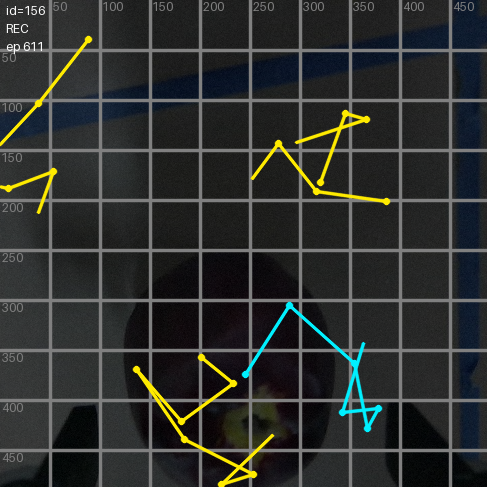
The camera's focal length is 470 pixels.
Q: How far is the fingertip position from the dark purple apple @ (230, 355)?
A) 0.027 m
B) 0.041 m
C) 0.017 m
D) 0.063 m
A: B) 0.041 m
